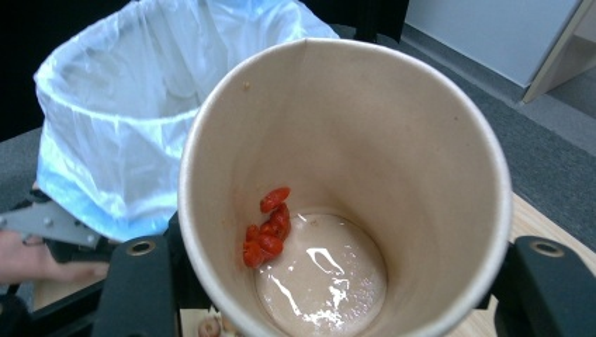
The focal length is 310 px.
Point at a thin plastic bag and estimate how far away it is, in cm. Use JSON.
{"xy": [127, 80], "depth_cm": 31.8}
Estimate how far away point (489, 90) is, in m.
1.458
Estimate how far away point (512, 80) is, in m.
1.376
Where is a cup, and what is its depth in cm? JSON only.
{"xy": [332, 120], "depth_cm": 12.5}
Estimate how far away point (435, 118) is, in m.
0.091
